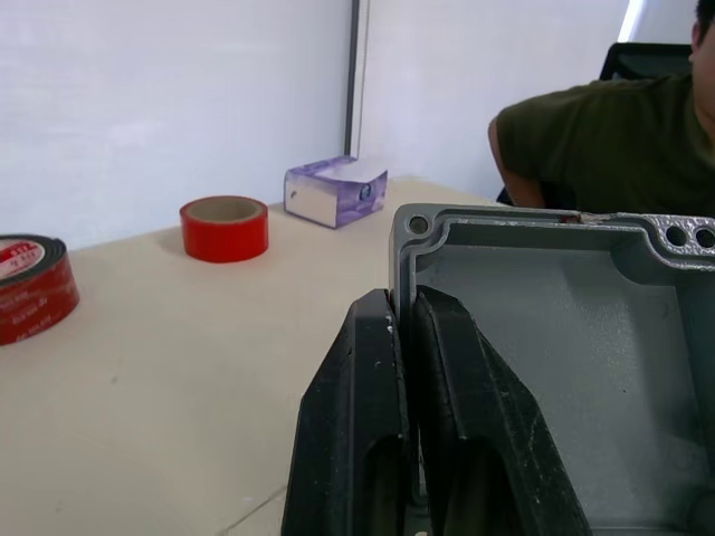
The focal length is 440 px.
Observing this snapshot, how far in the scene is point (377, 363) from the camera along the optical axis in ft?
0.21

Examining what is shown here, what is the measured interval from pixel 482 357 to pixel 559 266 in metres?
0.06

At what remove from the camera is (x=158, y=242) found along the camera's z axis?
1.724 feet

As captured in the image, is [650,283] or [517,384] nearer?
[517,384]

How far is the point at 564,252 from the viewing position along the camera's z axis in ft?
0.37

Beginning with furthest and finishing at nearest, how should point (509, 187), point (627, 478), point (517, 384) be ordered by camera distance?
point (509, 187)
point (627, 478)
point (517, 384)

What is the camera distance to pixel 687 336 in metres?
0.11

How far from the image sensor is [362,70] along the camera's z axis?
97.8 cm

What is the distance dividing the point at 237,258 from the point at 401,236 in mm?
423

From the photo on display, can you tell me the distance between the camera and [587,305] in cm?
10.9

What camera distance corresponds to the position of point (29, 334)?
14.08 inches

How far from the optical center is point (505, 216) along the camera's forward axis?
10.0cm

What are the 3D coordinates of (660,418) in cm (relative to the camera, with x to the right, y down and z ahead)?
(7.1, 3.6, 10.1)

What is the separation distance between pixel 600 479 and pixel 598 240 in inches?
2.17

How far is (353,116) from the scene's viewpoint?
1.01 metres

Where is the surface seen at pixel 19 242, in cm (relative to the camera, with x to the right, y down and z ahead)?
(-31.0, -2.3, 39.4)

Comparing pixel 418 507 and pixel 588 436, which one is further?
pixel 588 436

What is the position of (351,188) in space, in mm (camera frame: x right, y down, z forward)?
(-8, -105, 577)

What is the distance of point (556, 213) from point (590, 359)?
1.43 inches

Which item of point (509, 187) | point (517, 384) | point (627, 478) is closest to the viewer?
point (517, 384)

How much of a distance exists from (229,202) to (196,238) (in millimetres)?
74

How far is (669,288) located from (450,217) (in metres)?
0.06
